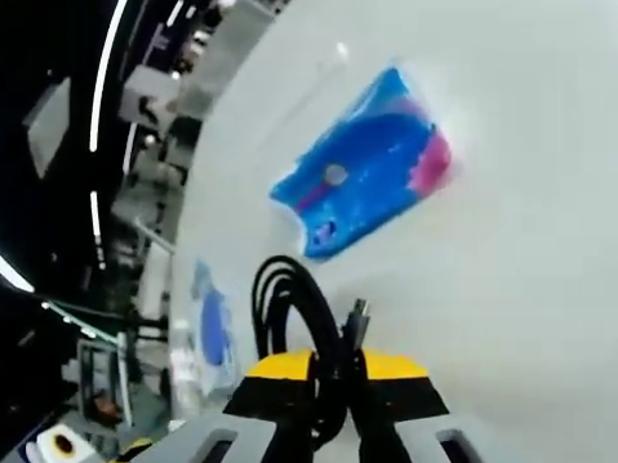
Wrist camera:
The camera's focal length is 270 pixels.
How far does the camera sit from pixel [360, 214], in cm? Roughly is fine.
17 cm.

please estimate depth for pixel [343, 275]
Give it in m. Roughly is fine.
0.18 m.

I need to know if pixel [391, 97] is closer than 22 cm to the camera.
Yes.

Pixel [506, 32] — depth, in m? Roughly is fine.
0.11 m.

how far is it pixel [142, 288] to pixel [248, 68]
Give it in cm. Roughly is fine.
206 cm.

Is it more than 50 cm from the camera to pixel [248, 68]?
Yes.

